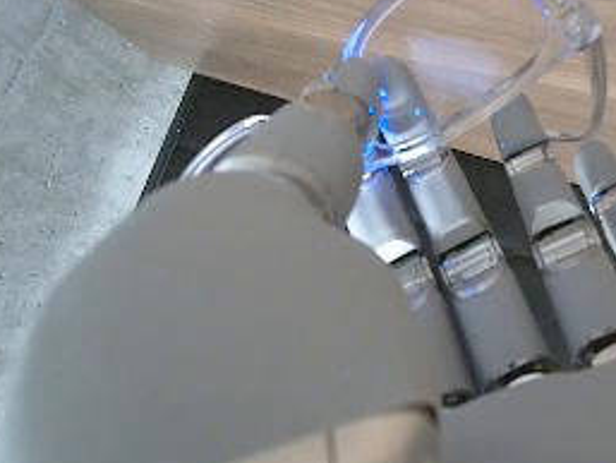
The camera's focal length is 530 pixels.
Input: depth of the spot at pixel (32, 277)
Give it in millimeters. Roughly is fine. Answer in a sentence.
Output: Looking through the camera, the spot at pixel (32, 277) is about 954 millimeters away.
Input: Say the depth of the spot at pixel (463, 214). Give it in millimeters. Roughly is fine. Answer in a sentence.
Output: The estimated depth of the spot at pixel (463, 214) from the camera is 123 millimeters.
Input: The spot at pixel (288, 17) vs the spot at pixel (77, 178), which is nearer the lens? Answer in a sentence.
Output: Out of the spot at pixel (288, 17) and the spot at pixel (77, 178), closest to the camera is the spot at pixel (288, 17).
Input: What is the depth value of the spot at pixel (245, 25)? Give it in millimeters. Roughly is fine. Answer in a sentence.
Output: The spot at pixel (245, 25) appears at a camera distance of 570 millimeters.
Input: i need the depth for the spot at pixel (80, 154)
Give it in millimeters. Roughly is fine. Answer in a sentence.
Output: The distance from the camera to the spot at pixel (80, 154) comes out to 944 millimeters.
Input: please estimate depth for the spot at pixel (260, 106)
Give it in millimeters. Roughly is fine. Answer in a sentence.
Output: From where the picture was taken, the spot at pixel (260, 106) is about 849 millimeters away.
Input: Judging from the image, how far is the spot at pixel (260, 106) from the spot at pixel (77, 178)? Give it in millimeters. Roughly is fine. Answer in a sentence.
Output: As the crow flies, the spot at pixel (260, 106) to the spot at pixel (77, 178) is 308 millimeters.
